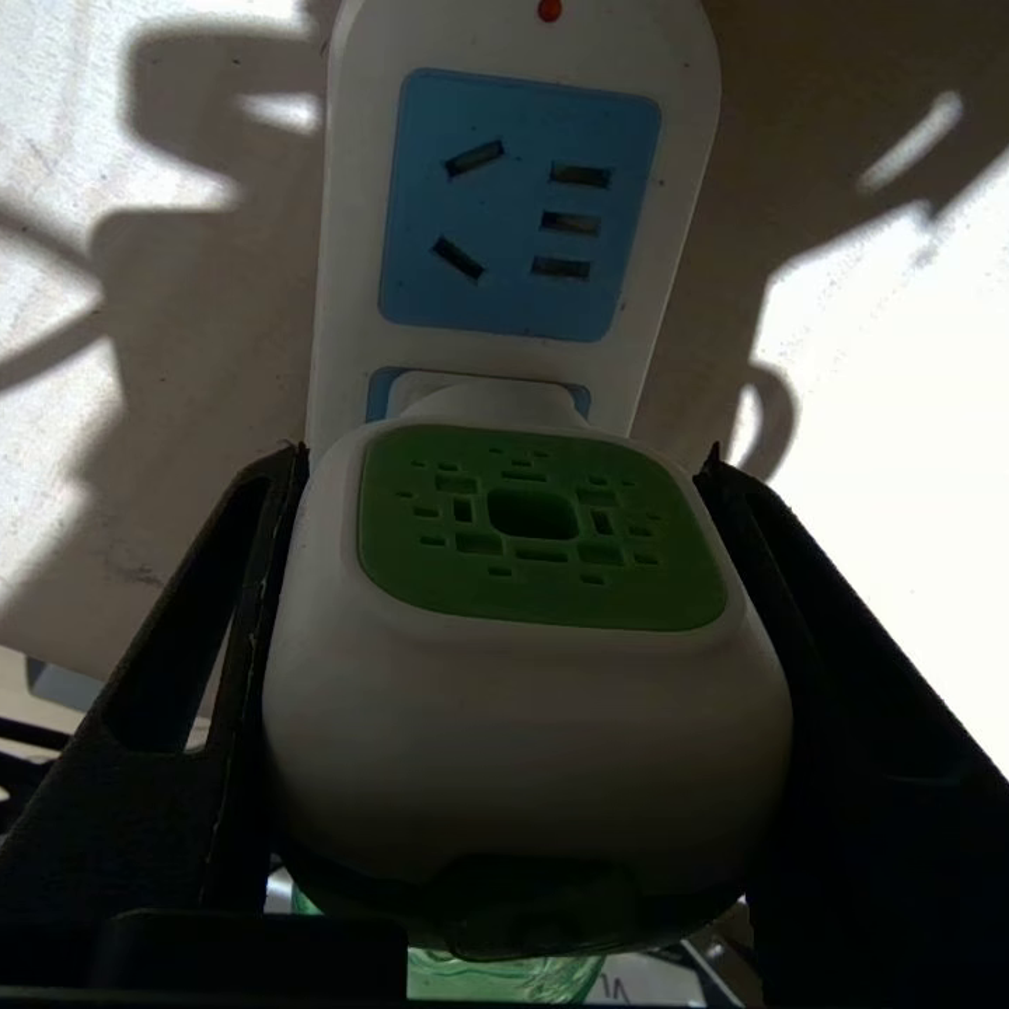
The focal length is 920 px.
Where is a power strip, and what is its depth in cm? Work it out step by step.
Position in the image: (524, 110)
Opposite edges: (323, 216), (684, 238)
Span in pixels = √((684 − 323)² + (238 − 216)²) = 362 px
True span ≈ 4.6 cm
Distance = focal length × true span / span in pixels = 920 × 4.6 / 362 = 11.7 cm
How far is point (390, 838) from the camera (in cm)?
7.3
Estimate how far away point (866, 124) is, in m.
0.16
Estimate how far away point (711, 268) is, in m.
0.17
